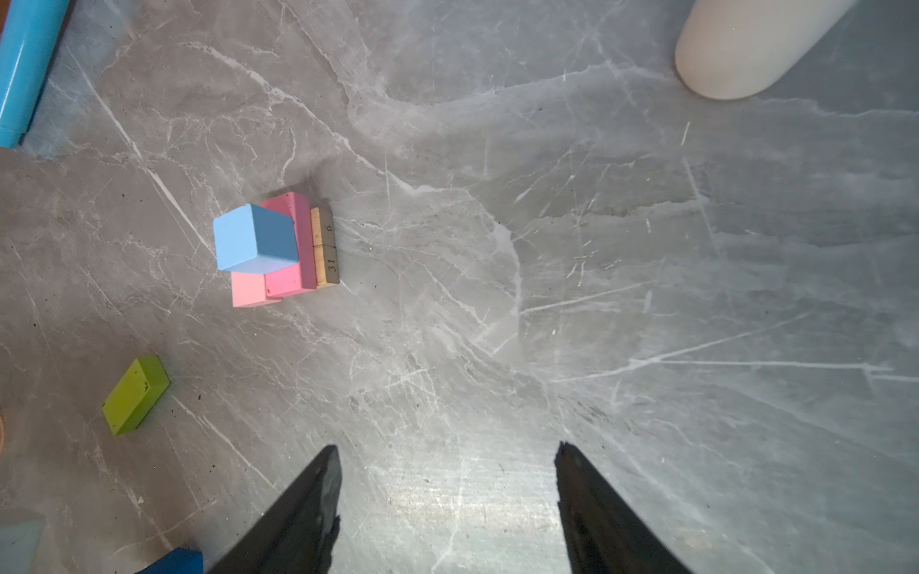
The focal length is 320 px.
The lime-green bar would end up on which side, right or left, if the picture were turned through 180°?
Right
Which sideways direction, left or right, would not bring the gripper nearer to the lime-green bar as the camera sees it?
Right
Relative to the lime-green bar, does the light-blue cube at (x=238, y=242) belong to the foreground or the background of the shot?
The foreground
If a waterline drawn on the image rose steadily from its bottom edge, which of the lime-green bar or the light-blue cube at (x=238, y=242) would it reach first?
The lime-green bar
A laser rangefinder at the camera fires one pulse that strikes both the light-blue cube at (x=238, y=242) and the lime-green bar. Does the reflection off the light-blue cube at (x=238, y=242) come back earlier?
Yes
